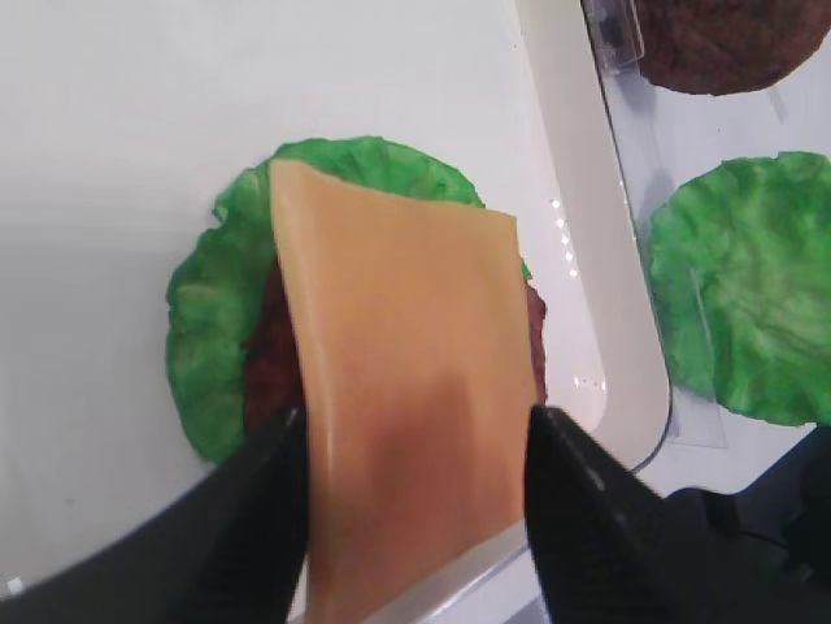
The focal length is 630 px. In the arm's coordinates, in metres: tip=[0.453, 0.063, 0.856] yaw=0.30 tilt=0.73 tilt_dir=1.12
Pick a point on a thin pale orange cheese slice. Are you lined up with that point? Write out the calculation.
Thin pale orange cheese slice: pixel (405, 289)
Where the gripper would land if lowered straight down: (277, 411)
Error right in the image ~ 0.002 m
Error up in the image ~ 0.028 m
Image right, in the arm's axes = (cos(yaw), sin(yaw)) = (cos(0.30), sin(0.30)) = (0.955, 0.296)
Image up, in the arm's axes = (-sin(yaw), cos(yaw)) = (-0.296, 0.955)
Move = error right * image right + error up * image up = 0.002 * (0.955, 0.296) + 0.028 * (-0.296, 0.955) = (-0.006, 0.027) m
Goal = tip + move = (0.453, 0.063) + (-0.006, 0.027) = (0.447, 0.090) m
Length of the move = sqrt((-0.006)**2 + 0.027**2) = 0.028 m
Lined up (within 0.02 m)? 0.028 >= 0.02, so no
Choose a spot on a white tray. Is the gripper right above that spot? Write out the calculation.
White tray: pixel (136, 104)
Where the gripper would land if lowered straight down: (277, 411)
Error right in the image ~ -0.043 m
Error up in the image ~ 0.082 m
Image right, in the arm's axes = (cos(yaw), sin(yaw)) = (cos(0.30), sin(0.30)) = (0.955, 0.296)
Image up, in the arm's axes = (-sin(yaw), cos(yaw)) = (-0.296, 0.955)
Move = error right * image right + error up * image up = -0.043 * (0.955, 0.296) + 0.082 * (-0.296, 0.955) = (-0.065, 0.066) m
Goal = tip + move = (0.453, 0.063) + (-0.065, 0.066) = (0.388, 0.129) m
Length of the move = sqrt((-0.065)**2 + 0.066**2) = 0.093 m
Lined up (within 0.02 m)? 0.093 >= 0.02, so no
